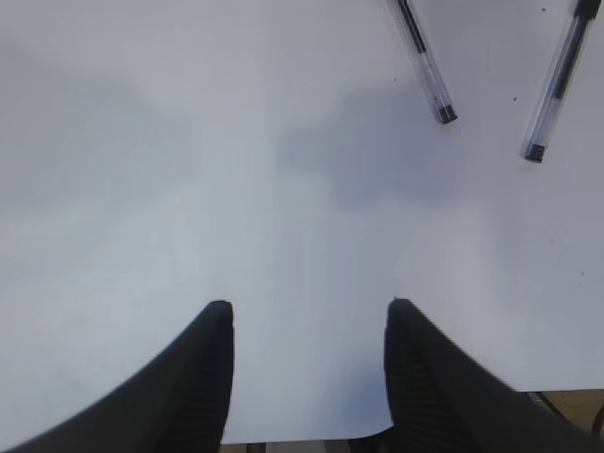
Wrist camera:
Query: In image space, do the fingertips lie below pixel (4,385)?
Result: no
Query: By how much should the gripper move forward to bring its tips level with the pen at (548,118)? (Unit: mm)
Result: 166 millimetres
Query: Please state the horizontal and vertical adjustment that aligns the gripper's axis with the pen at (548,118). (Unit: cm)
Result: right 13.6 centimetres, up 2.7 centimetres
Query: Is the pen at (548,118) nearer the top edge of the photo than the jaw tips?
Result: yes
